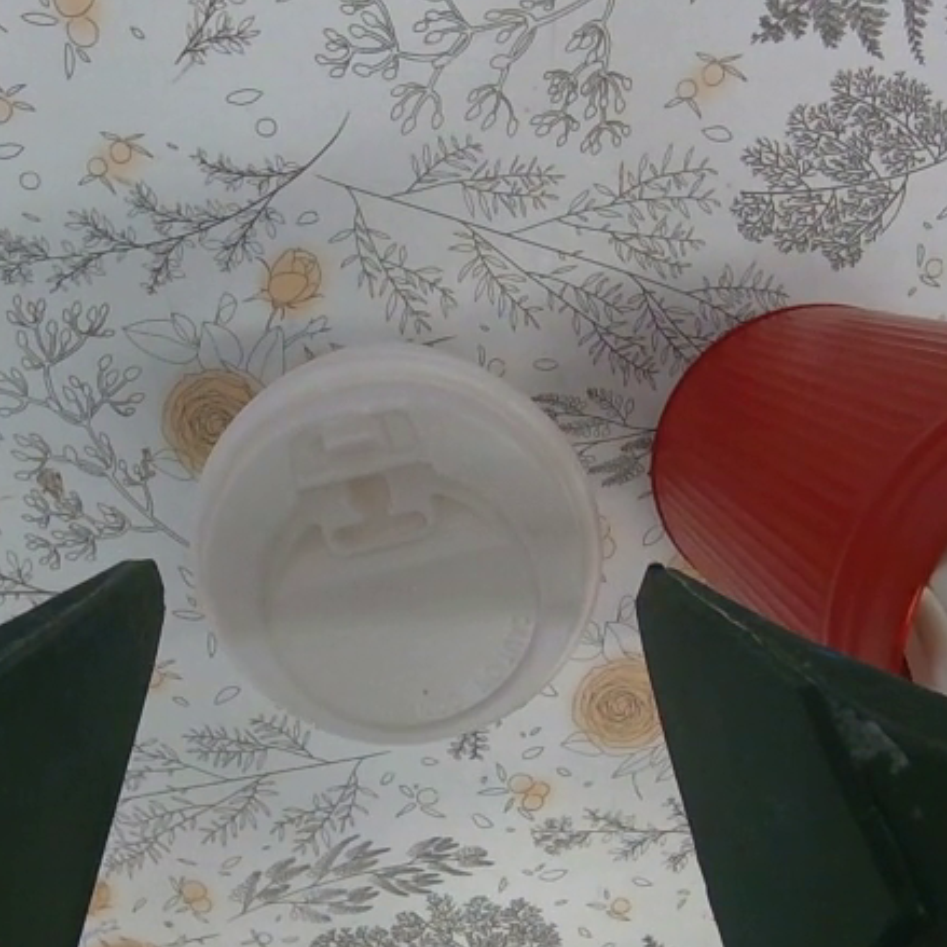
If an outpainting tool extended the scene outward past the red cup, away from the white lid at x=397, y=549, which border would grow, left or right?
(A) right
(B) left
-> A
To grab the red cup from the side while staying clear of the white lid, approach from its right or left side, camera's view?
(A) left
(B) right
-> B
